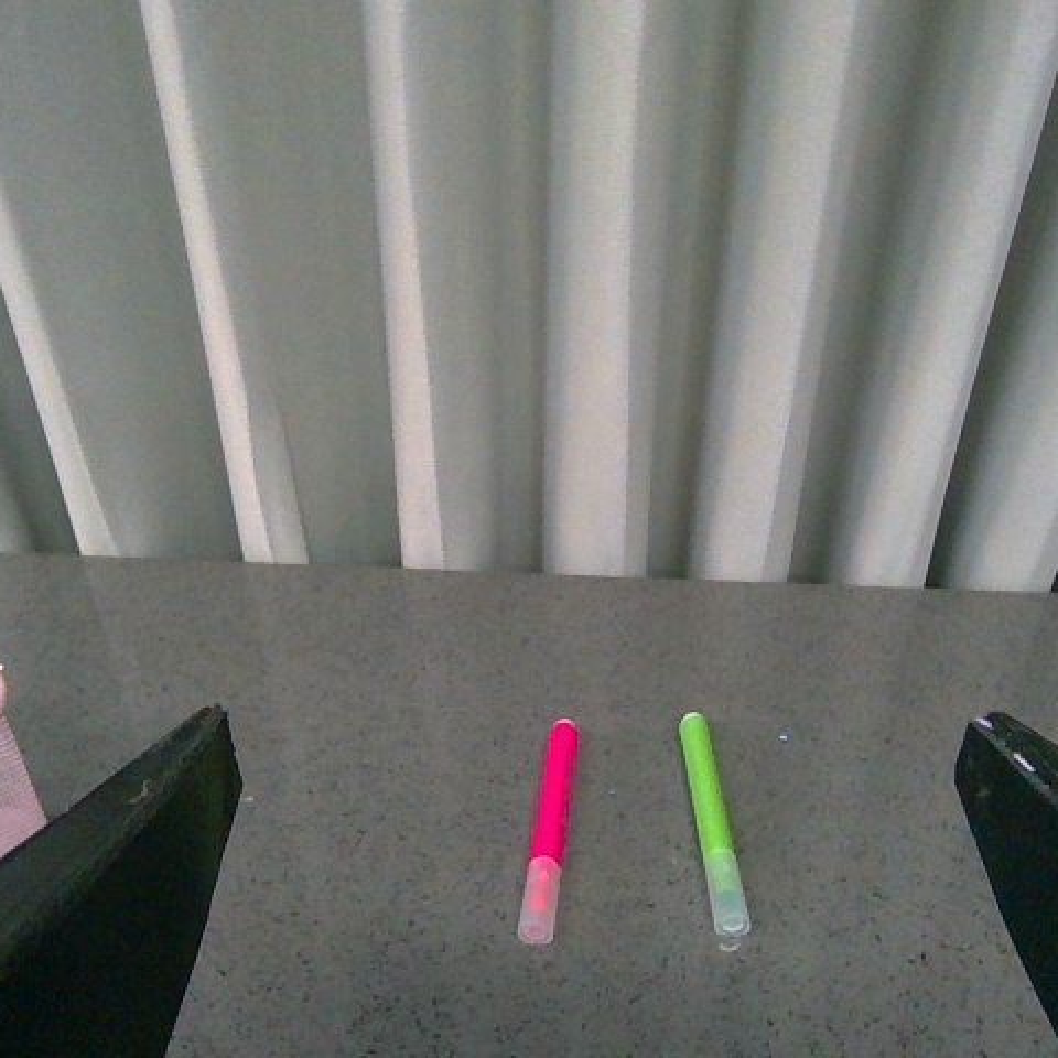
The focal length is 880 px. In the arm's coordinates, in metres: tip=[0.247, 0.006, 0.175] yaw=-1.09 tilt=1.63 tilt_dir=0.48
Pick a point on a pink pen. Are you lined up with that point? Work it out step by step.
Pink pen: at (549, 827)
Where the gripper would land if lowered straight down: below the image
Gap right in the image: about 0.003 m
Gap up in the image: about 0.233 m
Image right, in the arm's axes = (cos(yaw), sin(yaw)) = (cos(-1.09), sin(-1.09)) = (0.462, -0.887)
Image up, in the arm's axes = (-sin(yaw), cos(yaw)) = (0.887, 0.462)
Move = gap right * image right + gap up * image up = 0.003 * (0.462, -0.887) + 0.233 * (0.887, 0.462) = (0.208, 0.105) m
New position = tip + move = (0.247, 0.006) + (0.208, 0.105) = (0.455, 0.111) m
Distance to move = sqrt(0.208^2 + 0.105^2) = 0.233 m
Lined up (within 0.02 m)? 0.233 >= 0.02, so no
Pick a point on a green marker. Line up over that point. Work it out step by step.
Green marker: at (710, 843)
Where the gripper would land if lowered straight down: below the image
Gap right in the image: about 0.078 m
Gap up in the image: about 0.225 m
Image right, in the arm's axes = (cos(yaw), sin(yaw)) = (cos(-1.09), sin(-1.09)) = (0.462, -0.887)
Image up, in the arm's axes = (-sin(yaw), cos(yaw)) = (0.887, 0.462)
Move = gap right * image right + gap up * image up = 0.078 * (0.462, -0.887) + 0.225 * (0.887, 0.462) = (0.236, 0.035) m
New position = tip + move = (0.247, 0.006) + (0.236, 0.035) = (0.483, 0.041) m
Distance to move = sqrt(0.236^2 + 0.035^2) = 0.239 m
Lined up before the move (within 0.02 m)? 0.239 >= 0.02, so no
